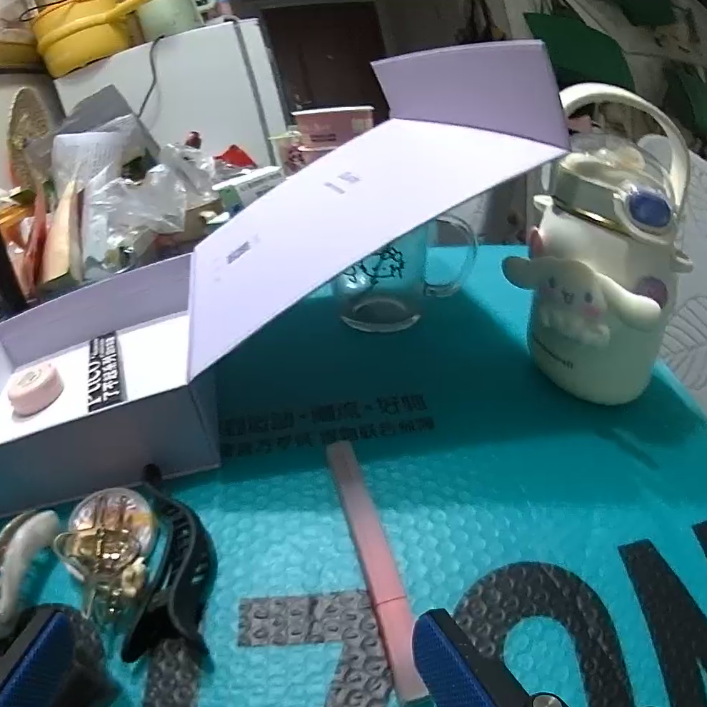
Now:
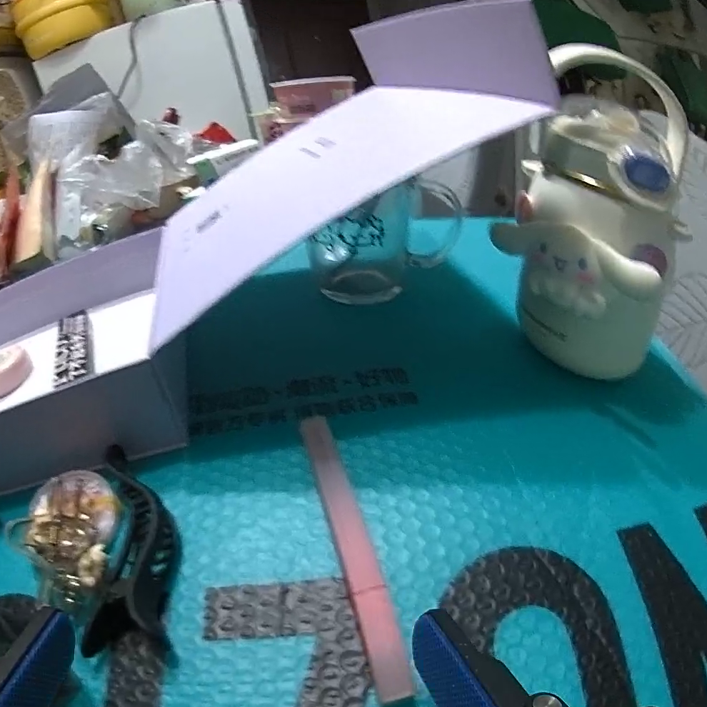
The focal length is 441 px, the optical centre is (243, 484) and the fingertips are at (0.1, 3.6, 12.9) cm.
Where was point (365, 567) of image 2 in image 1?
[387, 580]
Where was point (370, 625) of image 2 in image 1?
[392, 633]
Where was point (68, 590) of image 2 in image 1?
[110, 600]
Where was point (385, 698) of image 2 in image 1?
[405, 698]
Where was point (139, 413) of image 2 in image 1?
[175, 435]
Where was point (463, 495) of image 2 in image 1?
[477, 515]
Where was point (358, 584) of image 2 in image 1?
[380, 595]
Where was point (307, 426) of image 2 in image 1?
[333, 450]
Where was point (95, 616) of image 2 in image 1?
[136, 624]
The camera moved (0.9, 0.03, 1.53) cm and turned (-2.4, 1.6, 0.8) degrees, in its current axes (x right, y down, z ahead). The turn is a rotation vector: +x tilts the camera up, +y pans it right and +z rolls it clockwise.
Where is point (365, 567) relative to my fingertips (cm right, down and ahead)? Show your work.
In image 1: (387, 580)
Lens distortion: small
Without the rotation = (387, 580) rotated by (2.4, -1.6, -0.8) degrees = (374, 558)
Shift in x = 374 − 365 = 9 px, too small to triangulate
Estimated depth ≈ 15.3 cm
Right of the camera ≈ 4.4 cm
Down from the camera ≈ 3.0 cm
From the fingertips = (right, down, depth) − fingertips = (4.4, 3.0, 15.3) − (0.1, 3.6, 12.9) = (4.3, -0.6, 2.4) cm
Would the fingertips close on that exact spot? no
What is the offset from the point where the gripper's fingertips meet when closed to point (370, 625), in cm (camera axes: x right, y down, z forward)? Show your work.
In image 1: (392, 633)
Lens distortion: too large to triangulate
Estimated depth ≈ 14.0 cm
Right of the camera ≈ 4.4 cm
Down from the camera ≈ 4.8 cm
From the fingertips = (right, down, depth) − fingertips = (4.4, 4.8, 14.0) − (0.1, 3.6, 12.9) = (4.3, 1.2, 1.1) cm
Would the fingertips close on that exact spot? maybe
